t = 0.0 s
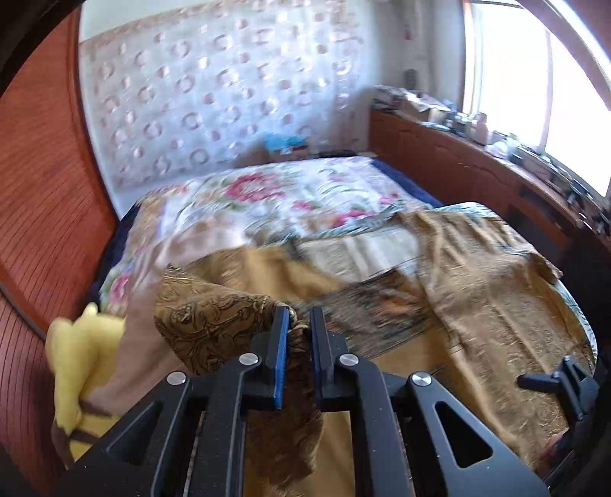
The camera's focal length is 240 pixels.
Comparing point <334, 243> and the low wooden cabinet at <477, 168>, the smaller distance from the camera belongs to point <334, 243>.
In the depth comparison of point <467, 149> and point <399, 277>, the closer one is point <399, 277>.
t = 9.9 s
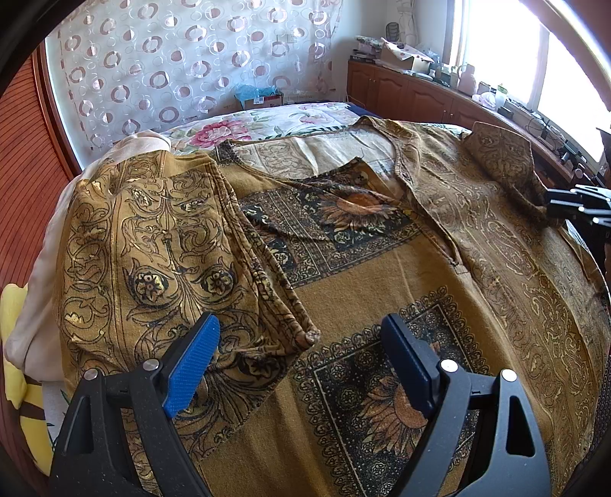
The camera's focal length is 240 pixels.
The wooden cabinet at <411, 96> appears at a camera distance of 115 cm.
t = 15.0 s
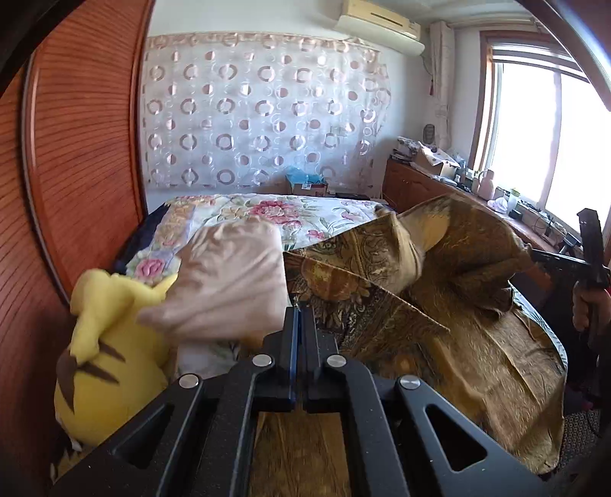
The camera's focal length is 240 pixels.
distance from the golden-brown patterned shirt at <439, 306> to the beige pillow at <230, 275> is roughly 32 cm
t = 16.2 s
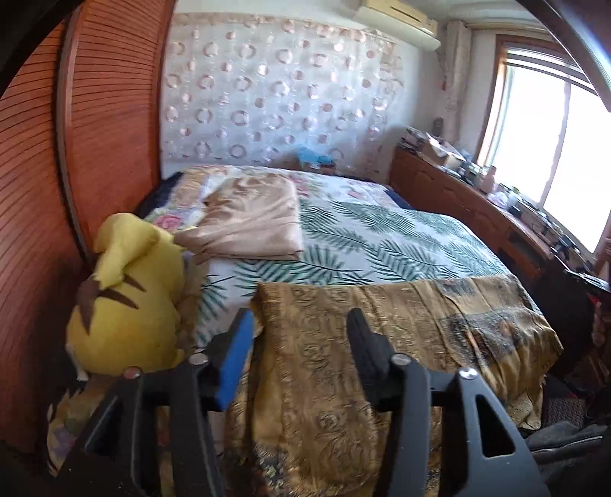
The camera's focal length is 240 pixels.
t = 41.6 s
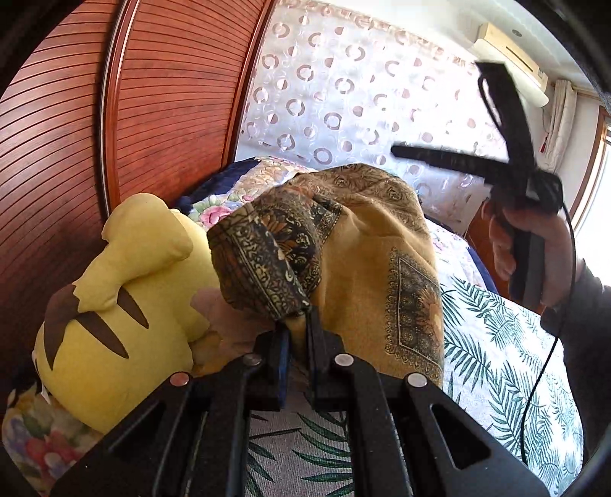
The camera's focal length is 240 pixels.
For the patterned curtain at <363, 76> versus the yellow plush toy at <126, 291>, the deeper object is the patterned curtain.
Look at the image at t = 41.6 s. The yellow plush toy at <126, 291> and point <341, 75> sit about 187 cm from each other.
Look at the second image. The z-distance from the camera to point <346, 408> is 9 cm.
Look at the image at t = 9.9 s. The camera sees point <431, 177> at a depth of 19 cm.
